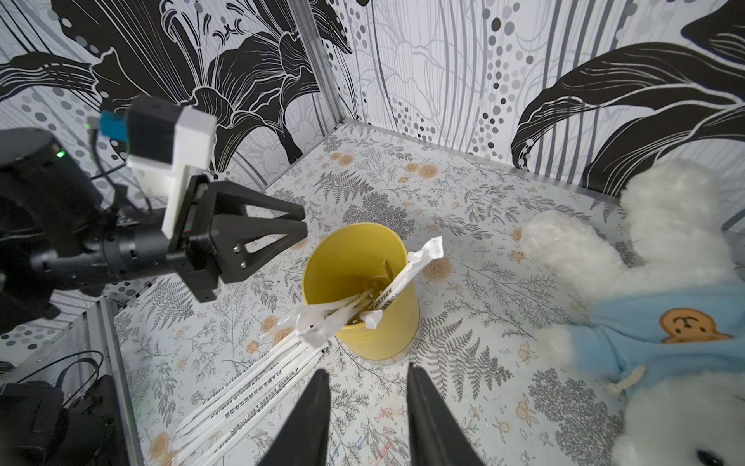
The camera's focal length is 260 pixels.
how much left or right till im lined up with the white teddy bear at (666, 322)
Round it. Right by 26 centimeters.
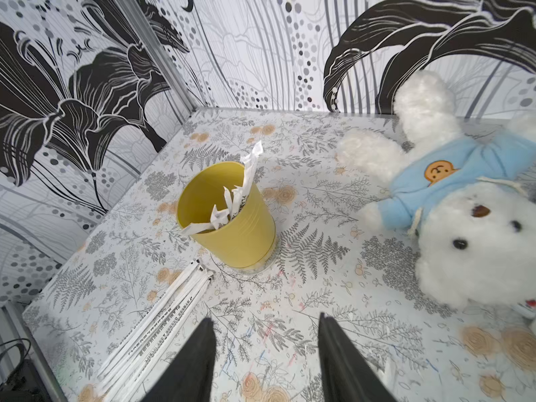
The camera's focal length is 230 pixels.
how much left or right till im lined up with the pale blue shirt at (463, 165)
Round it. Right by 23 centimeters.
